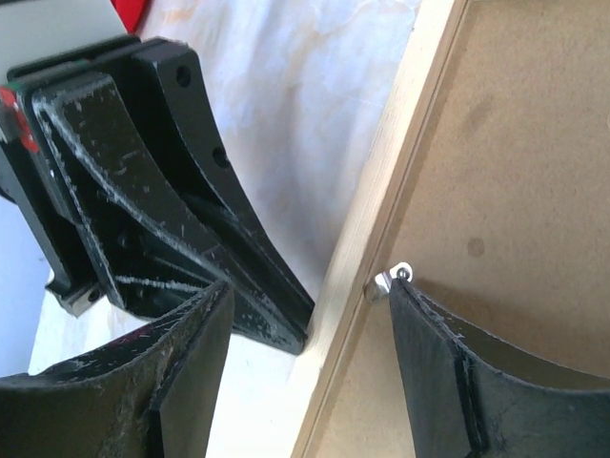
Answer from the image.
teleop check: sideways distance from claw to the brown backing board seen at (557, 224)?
Right by 0.072 meters.
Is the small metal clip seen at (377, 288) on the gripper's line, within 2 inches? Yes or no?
Yes.
